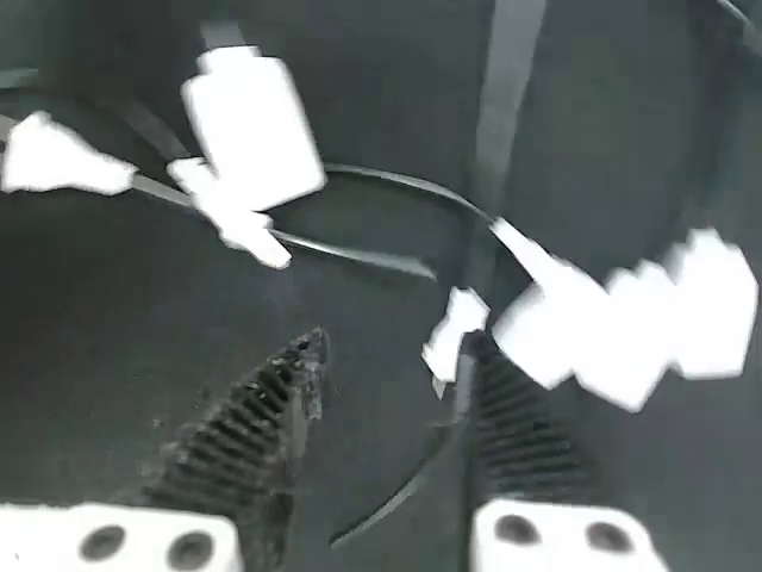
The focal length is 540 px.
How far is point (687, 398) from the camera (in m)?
0.281
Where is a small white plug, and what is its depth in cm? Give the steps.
Pixel: (244, 229)
Endpoints: (169, 164), (287, 264)
Span in pixels = √((287 - 169)² + (264 - 164)²) = 155 px
True span ≈ 6.1 cm
Distance = focal length × true span / span in pixels = 540 × 6.1 / 155 = 21.3 cm
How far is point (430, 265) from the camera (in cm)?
24.1
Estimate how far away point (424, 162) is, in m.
0.225
